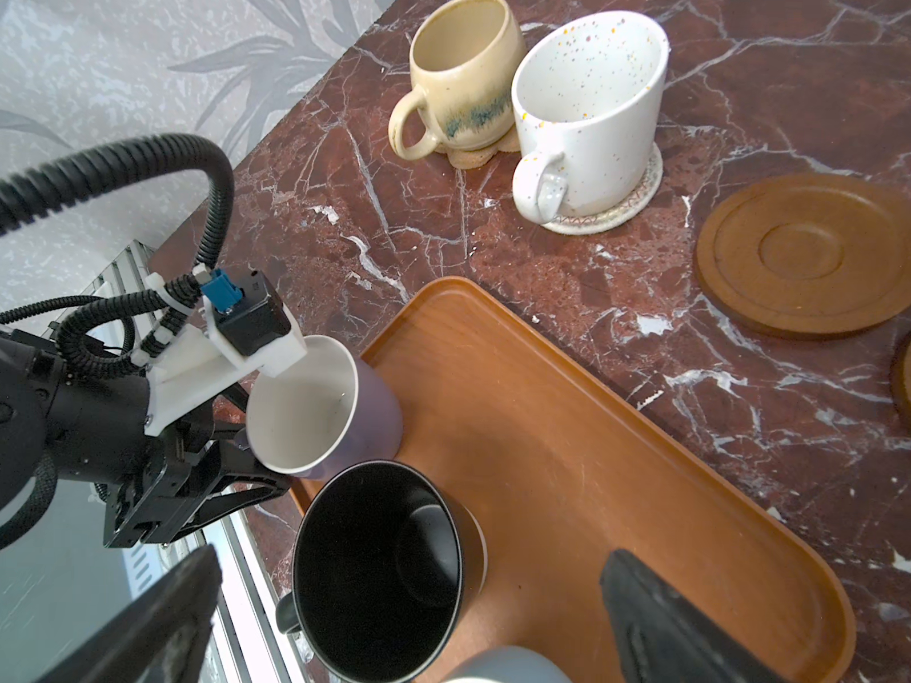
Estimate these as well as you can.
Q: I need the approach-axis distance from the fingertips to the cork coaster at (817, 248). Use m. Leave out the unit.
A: 0.177
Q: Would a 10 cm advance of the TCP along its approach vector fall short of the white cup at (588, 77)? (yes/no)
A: Yes.
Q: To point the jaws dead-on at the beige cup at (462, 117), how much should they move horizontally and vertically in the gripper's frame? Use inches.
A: right by 2.1 and up by 4.0
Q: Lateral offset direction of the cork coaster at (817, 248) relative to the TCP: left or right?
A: right
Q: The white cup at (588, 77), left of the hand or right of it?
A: right
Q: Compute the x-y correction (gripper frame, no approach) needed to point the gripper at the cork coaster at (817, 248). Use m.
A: right by 0.261 and up by 0.029
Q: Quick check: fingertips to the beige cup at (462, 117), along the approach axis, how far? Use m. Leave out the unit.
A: 0.311
